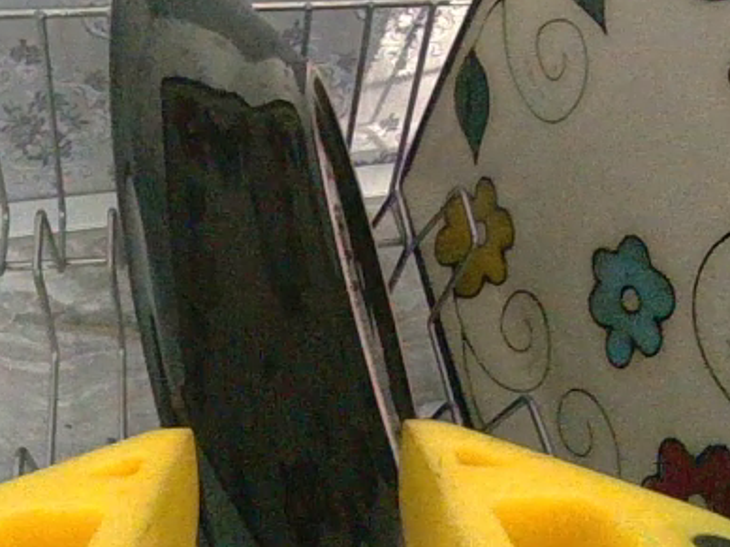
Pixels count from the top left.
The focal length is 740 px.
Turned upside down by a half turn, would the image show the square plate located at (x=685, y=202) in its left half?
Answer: yes
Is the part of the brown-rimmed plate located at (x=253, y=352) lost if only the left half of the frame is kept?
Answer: no
